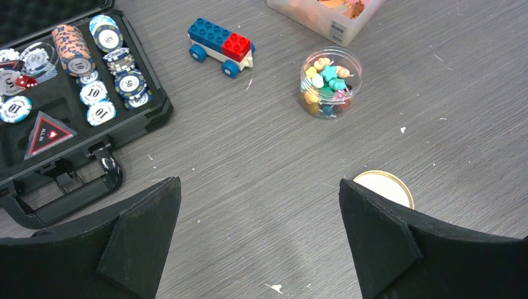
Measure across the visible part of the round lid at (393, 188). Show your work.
Actual size ≈ 7.0 cm
Endpoints: (363, 172), (412, 198)
Size in pixels = sqrt((412 - 363)^2 + (198 - 172)^2) = 55 px
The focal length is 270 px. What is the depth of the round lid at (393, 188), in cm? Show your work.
Depth = focal length * actual size / size in pixels = 270 * 7.0 / 55 = 34.4 cm
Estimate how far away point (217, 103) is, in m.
0.416
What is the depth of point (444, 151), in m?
0.379
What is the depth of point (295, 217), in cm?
35.1
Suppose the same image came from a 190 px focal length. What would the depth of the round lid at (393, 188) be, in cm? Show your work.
Depth = focal length * actual size / size in pixels = 190 * 7.0 / 55 = 24.2 cm
